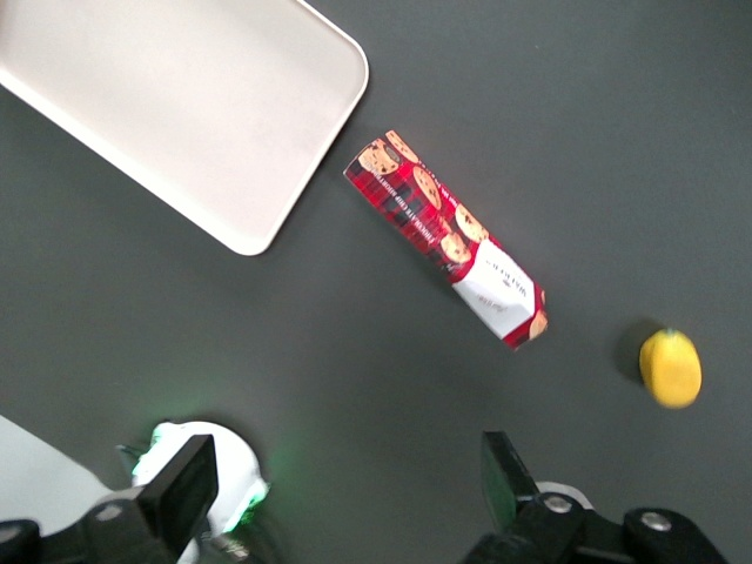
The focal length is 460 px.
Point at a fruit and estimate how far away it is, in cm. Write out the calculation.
Location: (670, 369)
Endpoints: (670, 328), (670, 408)
Span in the image = 408 - 328 = 80 px
Physical span ~ 8.5 cm
Depth = focal length * physical span / span in the image = 460 * 8.5 / 80 = 48.9 cm
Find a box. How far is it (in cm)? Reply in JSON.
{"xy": [447, 240], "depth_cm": 41.7}
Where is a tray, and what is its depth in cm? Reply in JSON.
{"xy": [176, 118], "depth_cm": 49.2}
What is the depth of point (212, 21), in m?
0.453
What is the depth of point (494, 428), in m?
0.561
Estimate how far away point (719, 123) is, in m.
0.417
